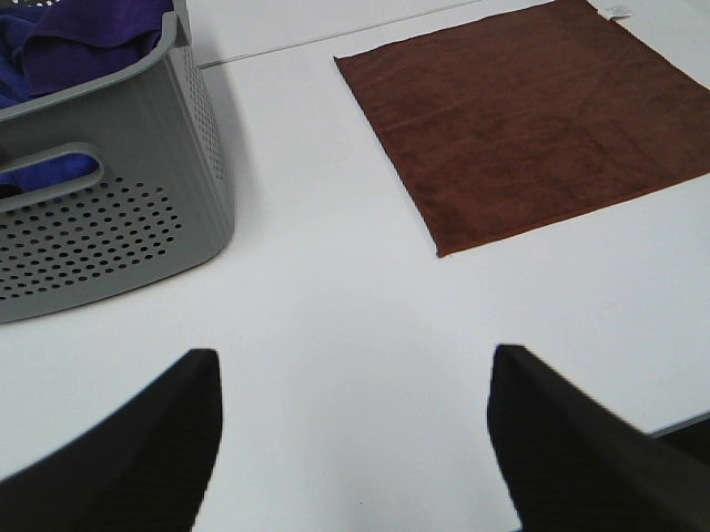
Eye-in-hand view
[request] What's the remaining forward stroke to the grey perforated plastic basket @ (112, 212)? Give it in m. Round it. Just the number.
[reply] 0.27
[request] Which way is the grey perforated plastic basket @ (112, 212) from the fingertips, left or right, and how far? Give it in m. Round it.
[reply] left 0.17
